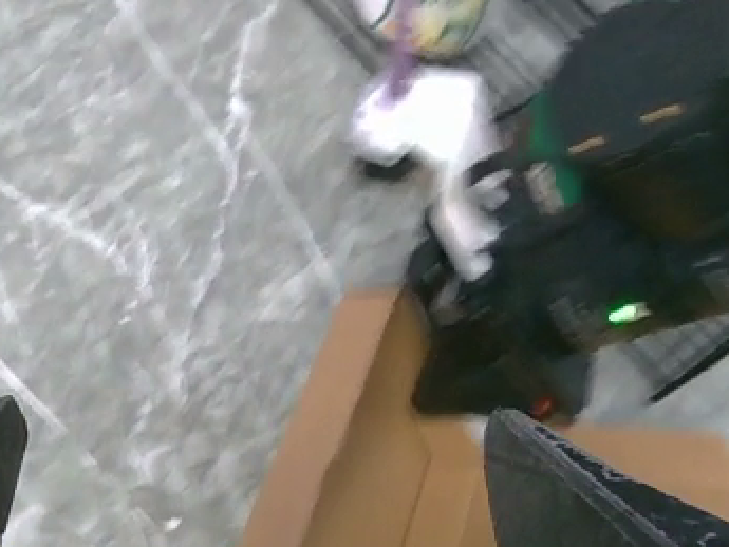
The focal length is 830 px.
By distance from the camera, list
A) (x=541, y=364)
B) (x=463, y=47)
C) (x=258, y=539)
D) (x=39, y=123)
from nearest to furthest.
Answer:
(x=258, y=539) < (x=541, y=364) < (x=39, y=123) < (x=463, y=47)

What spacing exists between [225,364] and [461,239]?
0.20 m

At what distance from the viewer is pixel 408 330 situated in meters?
0.38

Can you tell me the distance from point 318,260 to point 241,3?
0.723ft

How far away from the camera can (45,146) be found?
51.1 cm

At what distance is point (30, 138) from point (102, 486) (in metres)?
0.23

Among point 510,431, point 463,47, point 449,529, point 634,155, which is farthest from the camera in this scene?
point 463,47

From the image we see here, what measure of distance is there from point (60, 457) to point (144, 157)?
0.663 feet

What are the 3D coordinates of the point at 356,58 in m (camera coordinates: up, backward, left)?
(0.154, -0.607, 0.007)

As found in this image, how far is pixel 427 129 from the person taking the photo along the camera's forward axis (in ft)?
1.00

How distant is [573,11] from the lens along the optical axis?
67.4 centimetres

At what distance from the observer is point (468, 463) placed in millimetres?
436

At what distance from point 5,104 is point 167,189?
0.12 meters

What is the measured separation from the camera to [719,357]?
21.15 inches

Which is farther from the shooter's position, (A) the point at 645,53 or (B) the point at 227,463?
(B) the point at 227,463

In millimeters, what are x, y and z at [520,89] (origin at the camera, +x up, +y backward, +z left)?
(132, -619, -111)

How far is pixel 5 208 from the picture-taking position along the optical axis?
0.48m

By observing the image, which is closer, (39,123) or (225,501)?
(225,501)

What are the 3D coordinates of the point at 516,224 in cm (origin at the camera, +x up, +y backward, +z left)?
(1.8, -33.1, -5.8)

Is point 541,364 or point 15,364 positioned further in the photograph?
point 15,364

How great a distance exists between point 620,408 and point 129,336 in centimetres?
29.6

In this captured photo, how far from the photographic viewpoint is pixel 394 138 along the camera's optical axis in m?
0.30

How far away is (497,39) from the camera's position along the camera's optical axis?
25.17 inches
